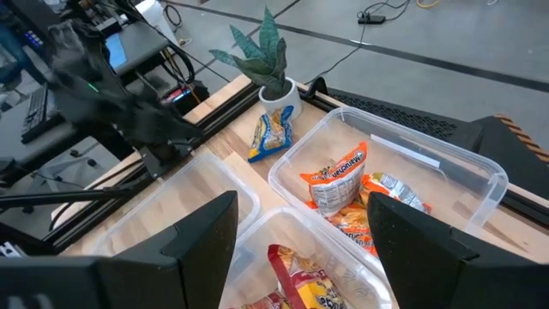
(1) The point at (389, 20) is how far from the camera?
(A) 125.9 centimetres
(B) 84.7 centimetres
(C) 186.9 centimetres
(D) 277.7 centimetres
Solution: (D) 277.7 centimetres
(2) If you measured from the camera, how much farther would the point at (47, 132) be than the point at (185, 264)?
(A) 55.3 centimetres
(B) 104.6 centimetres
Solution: (B) 104.6 centimetres
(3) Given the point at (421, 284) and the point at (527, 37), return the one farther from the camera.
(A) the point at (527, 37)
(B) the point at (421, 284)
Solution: (A) the point at (527, 37)
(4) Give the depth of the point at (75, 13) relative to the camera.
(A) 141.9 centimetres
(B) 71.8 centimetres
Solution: (A) 141.9 centimetres
